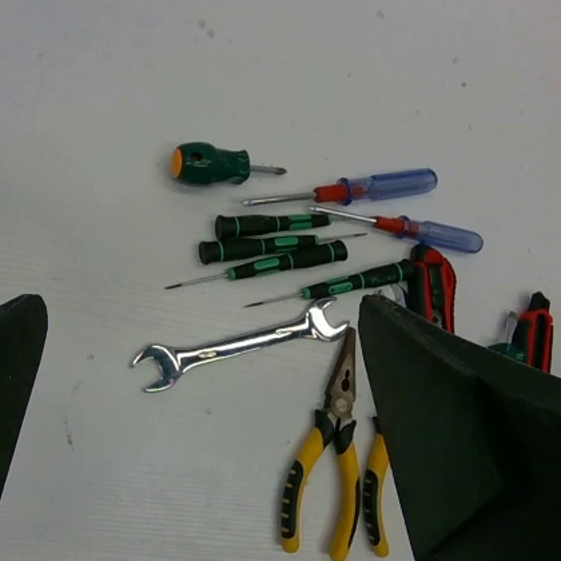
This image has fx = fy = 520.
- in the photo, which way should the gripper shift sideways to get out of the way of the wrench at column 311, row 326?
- left
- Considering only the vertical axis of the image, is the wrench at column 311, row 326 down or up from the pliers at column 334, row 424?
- up
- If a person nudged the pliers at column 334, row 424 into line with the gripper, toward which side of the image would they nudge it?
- left
